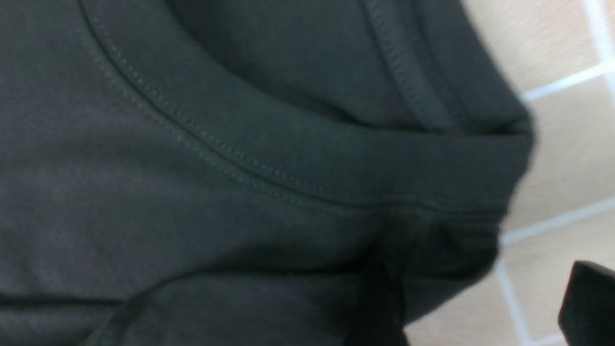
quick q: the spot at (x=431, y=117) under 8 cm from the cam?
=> no
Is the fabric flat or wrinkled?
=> The fabric is bunched up with folds and wrinkles.
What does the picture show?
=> A close-up of dark stitched fabric, possibly a garment, lying bunched on a light tiled surface, with dark gripper-like shapes at the lower edge.
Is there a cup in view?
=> No, there isn't.
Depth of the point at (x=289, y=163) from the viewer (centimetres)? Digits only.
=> 13.1
